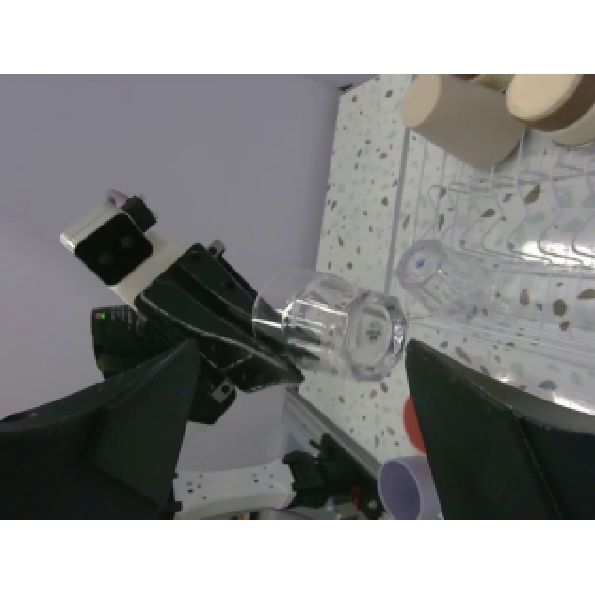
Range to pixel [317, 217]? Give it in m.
0.887
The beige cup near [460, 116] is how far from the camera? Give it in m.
0.391
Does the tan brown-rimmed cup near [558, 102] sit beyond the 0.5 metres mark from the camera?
No
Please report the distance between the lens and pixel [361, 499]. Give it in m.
0.658
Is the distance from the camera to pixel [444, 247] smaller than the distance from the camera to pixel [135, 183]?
Yes
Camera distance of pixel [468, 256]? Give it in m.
0.507
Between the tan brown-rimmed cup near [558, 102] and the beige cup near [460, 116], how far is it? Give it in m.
0.096
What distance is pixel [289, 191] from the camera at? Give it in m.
0.842
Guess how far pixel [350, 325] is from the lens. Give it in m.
0.174
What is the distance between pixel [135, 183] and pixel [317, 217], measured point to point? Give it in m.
0.405
